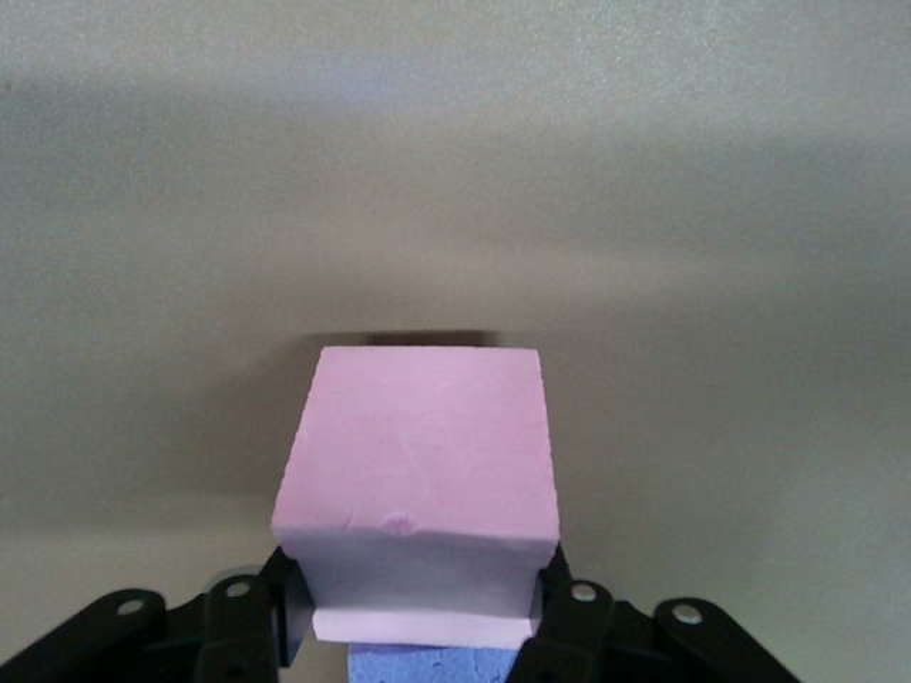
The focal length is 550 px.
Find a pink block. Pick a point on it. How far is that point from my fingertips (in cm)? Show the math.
Where the fingertips would meet: pixel (425, 556), depth: about 16.4 cm
Pink block: pixel (416, 518), depth: about 11.9 cm
Forward = object depth - fingertip depth = 11.9 - 16.4 = -4.5 cm
Right of the fingertips: about 0.1 cm
Down from the fingertips: about -2.5 cm
Distance = sqrt(forward^2 + right^2 + down^2) = sqrt((-4.5)^2 + 0.1^2 + (-2.5)^2) = 5.1 cm
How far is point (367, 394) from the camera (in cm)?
14.2
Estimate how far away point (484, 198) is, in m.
0.160
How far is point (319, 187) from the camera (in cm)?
15.4
